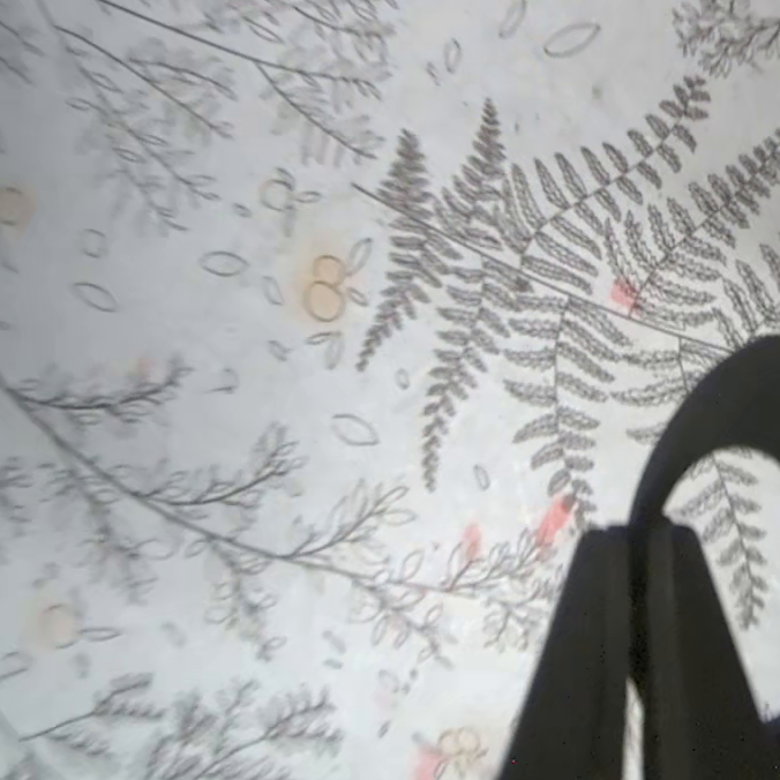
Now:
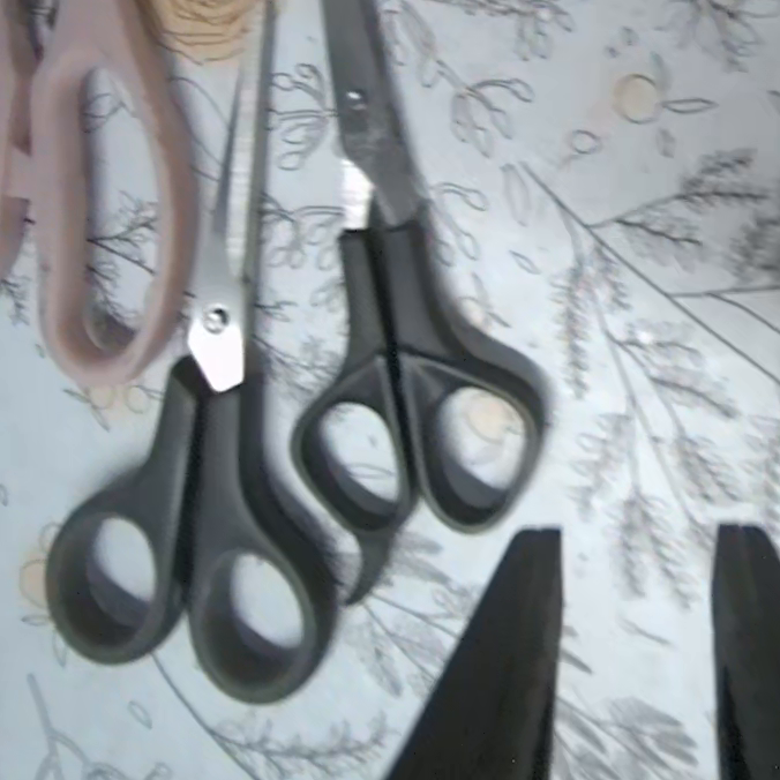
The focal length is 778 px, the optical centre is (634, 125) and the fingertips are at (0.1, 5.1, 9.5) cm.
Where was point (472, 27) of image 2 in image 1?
out of view
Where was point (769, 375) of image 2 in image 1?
out of view
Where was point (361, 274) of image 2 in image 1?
out of view
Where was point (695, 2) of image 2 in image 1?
[103, 544]
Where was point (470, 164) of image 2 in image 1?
out of view
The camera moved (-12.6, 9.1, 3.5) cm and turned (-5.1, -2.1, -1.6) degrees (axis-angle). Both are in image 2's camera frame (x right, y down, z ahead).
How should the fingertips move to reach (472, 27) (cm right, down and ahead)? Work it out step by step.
In image 1: out of view, so can't triangulate
Depth ~ 15.7 cm
Right of the camera = (x - centre x) * depth / focal length = (472 - 634) * 15.7 / 778 = -3.3 cm
Down from the camera = (y - centre y) * depth / focal length = (27 - 125) * 15.7 / 778 = -2.0 cm
Offset = (right, down, depth) - fingertips = (-3.3, -2.0, 15.7) - (0.1, 5.1, 9.5) = (-3.4, -7.1, 6.2) cm
Would closing now pinch that exact spot? no
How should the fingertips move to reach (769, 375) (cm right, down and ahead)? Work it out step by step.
In image 1: out of view, so can't triangulate
Depth ~ 15.3 cm
Right of the camera ~ 2.7 cm
Down from the camera ~ 4.6 cm
Offset = (right, down, depth) - fingertips = (2.7, 4.6, 15.3) - (0.1, 5.1, 9.5) = (2.6, -0.5, 5.8) cm
Would closing now pinch that exact spot? no
